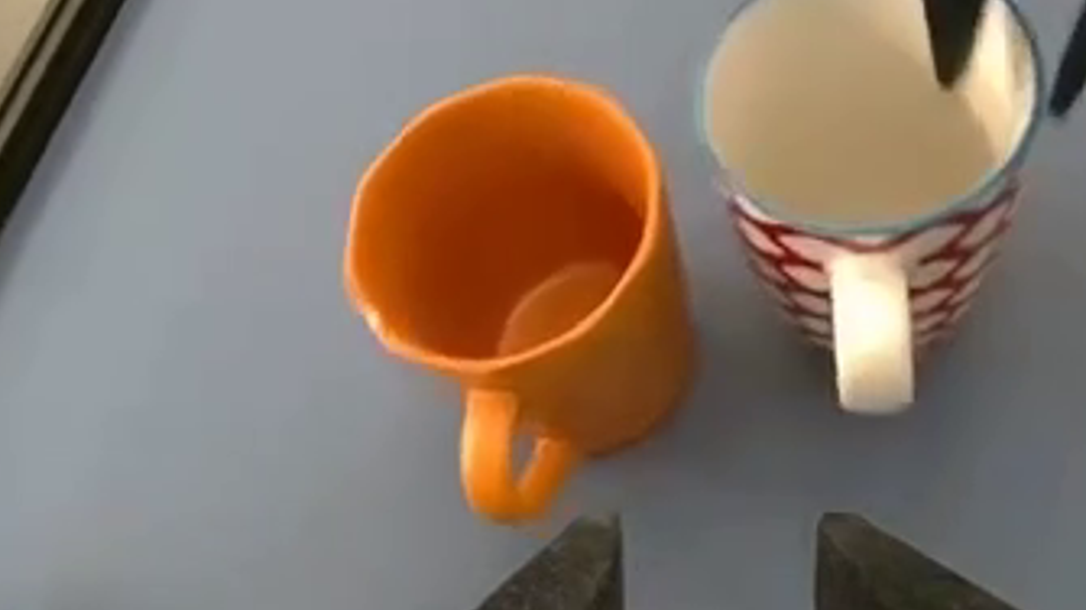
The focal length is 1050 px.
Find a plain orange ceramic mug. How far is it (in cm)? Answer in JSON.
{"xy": [520, 267], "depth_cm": 35.4}
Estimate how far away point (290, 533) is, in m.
0.371
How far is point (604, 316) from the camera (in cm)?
26.7
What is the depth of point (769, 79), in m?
0.268
